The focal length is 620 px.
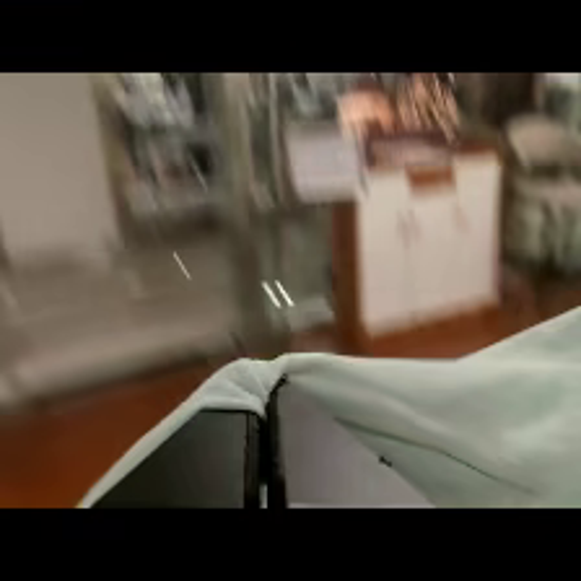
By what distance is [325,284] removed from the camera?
5.554ft

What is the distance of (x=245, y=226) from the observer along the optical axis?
5.075ft
